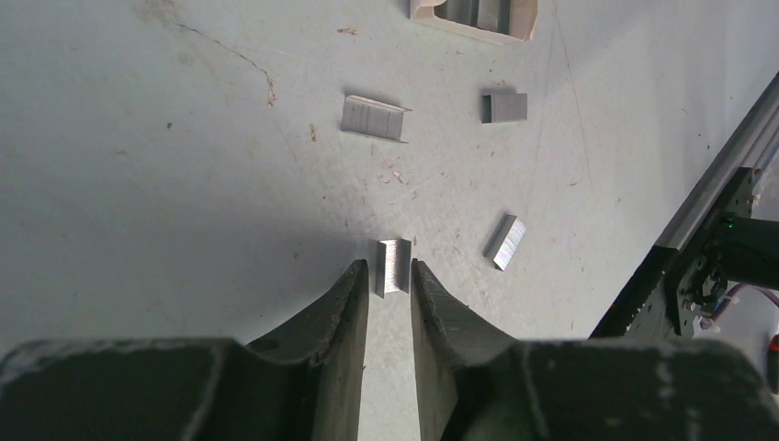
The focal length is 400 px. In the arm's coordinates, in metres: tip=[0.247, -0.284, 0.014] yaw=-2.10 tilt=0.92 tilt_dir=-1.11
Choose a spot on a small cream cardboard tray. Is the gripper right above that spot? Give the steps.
Small cream cardboard tray: at (517, 28)
Going straight down, the gripper lands at: (376, 264)
Error right in the image ~ 0.067 m
Error up in the image ~ 0.097 m
Image right, in the arm's axes = (cos(yaw), sin(yaw)) = (cos(-2.10), sin(-2.10)) = (-0.505, -0.863)
Image up, in the arm's axes = (-sin(yaw), cos(yaw)) = (0.863, -0.505)
Move = error right * image right + error up * image up = 0.067 * (-0.505, -0.863) + 0.097 * (0.863, -0.505) = (0.050, -0.107) m
Target = tip + move = (0.247, -0.284) + (0.050, -0.107) = (0.297, -0.391) m
Distance to move = sqrt(0.050**2 + (-0.107)**2) = 0.118 m
Lined up (within 0.02 m)? 0.118 >= 0.02, so no
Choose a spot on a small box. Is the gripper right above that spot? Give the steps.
Small box: at (493, 20)
Going straight down, the gripper lands at: (376, 264)
Error right in the image ~ 0.061 m
Error up in the image ~ 0.100 m
Image right, in the arm's axes = (cos(yaw), sin(yaw)) = (cos(-2.10), sin(-2.10)) = (-0.505, -0.863)
Image up, in the arm's axes = (-sin(yaw), cos(yaw)) = (0.863, -0.505)
Move = error right * image right + error up * image up = 0.061 * (-0.505, -0.863) + 0.100 * (0.863, -0.505) = (0.055, -0.103) m
Target = tip + move = (0.247, -0.284) + (0.055, -0.103) = (0.302, -0.387) m
Distance to move = sqrt(0.055**2 + (-0.103)**2) = 0.117 m
Lined up (within 0.02 m)? 0.117 >= 0.02, so no
